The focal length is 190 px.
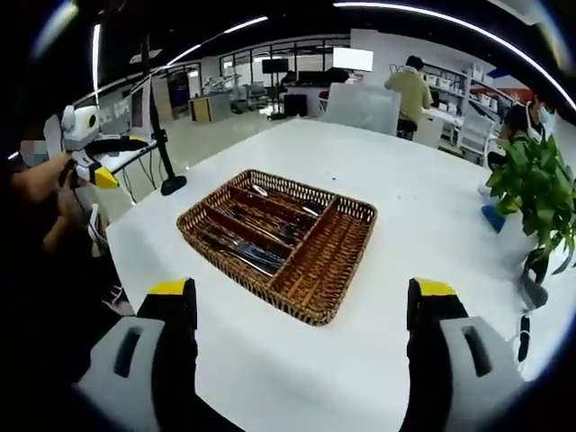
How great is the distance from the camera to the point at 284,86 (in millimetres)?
4258

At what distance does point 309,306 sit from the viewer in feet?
0.850

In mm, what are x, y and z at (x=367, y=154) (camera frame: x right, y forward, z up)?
(277, 703, 183)

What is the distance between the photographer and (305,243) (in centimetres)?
32.2

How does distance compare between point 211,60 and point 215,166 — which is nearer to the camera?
point 215,166

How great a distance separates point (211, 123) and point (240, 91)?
1.420 meters

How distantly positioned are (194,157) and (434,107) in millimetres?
5451

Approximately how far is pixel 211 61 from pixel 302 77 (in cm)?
372.0

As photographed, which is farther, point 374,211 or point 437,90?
point 437,90

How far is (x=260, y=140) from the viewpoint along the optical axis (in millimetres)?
843

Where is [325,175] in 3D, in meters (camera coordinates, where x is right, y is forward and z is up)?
(0.084, 0.570, 0.075)

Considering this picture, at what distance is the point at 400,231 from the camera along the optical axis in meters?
0.377

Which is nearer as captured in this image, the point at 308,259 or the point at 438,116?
the point at 308,259

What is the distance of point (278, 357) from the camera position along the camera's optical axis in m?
0.197

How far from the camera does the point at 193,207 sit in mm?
383

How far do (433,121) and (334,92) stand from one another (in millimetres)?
1891

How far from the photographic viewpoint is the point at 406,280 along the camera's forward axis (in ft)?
0.929
